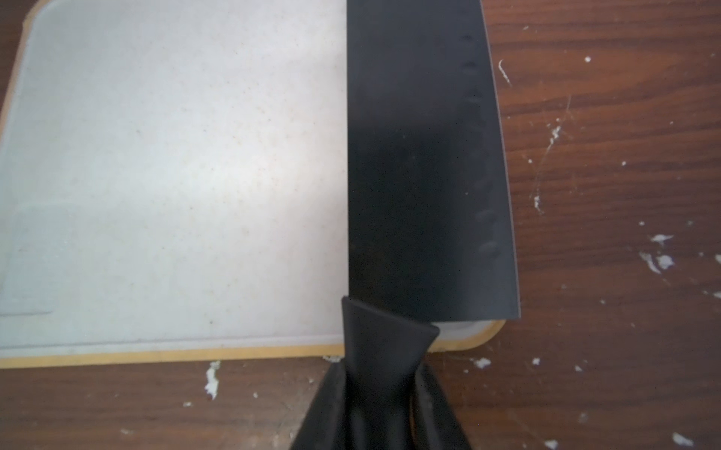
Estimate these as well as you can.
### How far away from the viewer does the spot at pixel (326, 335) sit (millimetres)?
Approx. 113mm

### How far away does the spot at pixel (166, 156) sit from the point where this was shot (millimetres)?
Approx. 134mm

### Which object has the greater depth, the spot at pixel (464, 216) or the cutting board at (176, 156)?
The cutting board at (176, 156)

